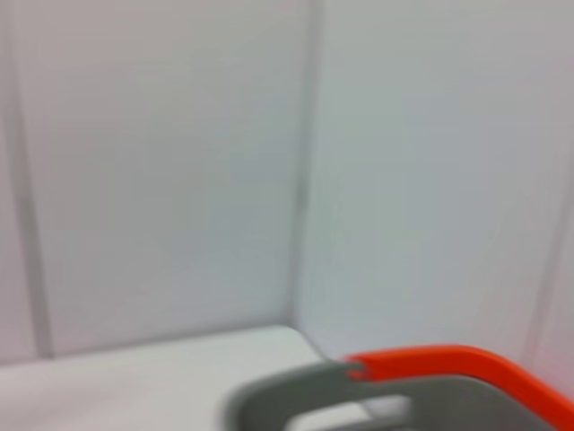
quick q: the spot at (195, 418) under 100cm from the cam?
Yes.

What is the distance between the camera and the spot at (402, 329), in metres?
Approximately 0.592m.

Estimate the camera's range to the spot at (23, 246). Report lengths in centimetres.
Approximately 62.6cm.

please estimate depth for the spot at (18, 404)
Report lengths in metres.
Approximately 0.594m.

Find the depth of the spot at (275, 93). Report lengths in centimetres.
Approximately 69.2cm.

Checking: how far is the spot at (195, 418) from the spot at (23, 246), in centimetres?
Approximately 27.6cm.

